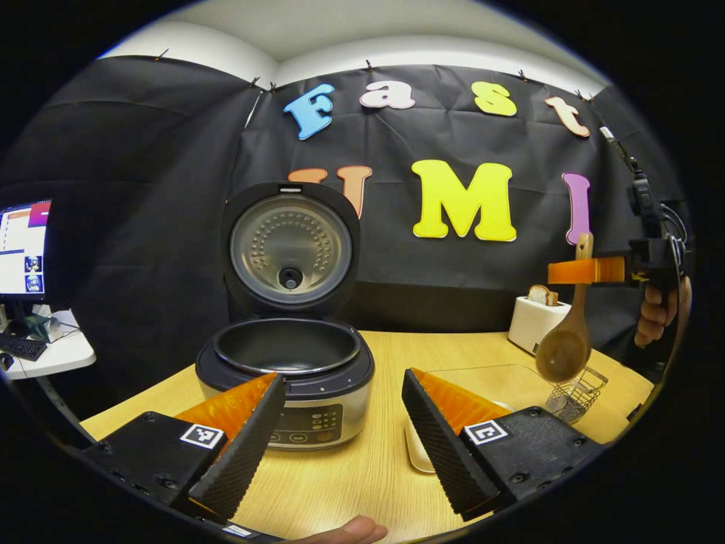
the depth at point (529, 281)?
Answer:
62.1 centimetres.
delta depth point (210, 320) vs point (500, 143)?
Answer:
16.7 centimetres.
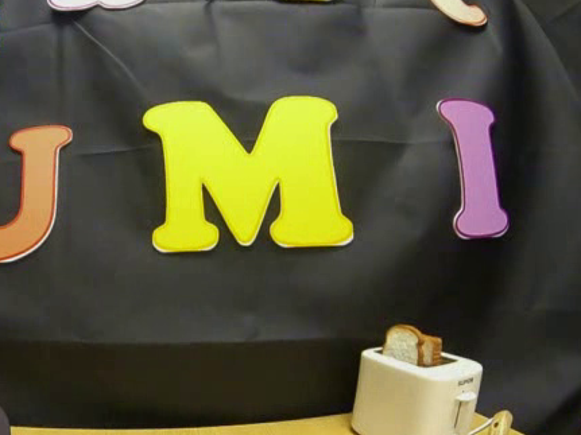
the depth at point (433, 264)?
Answer:
72.1 centimetres.
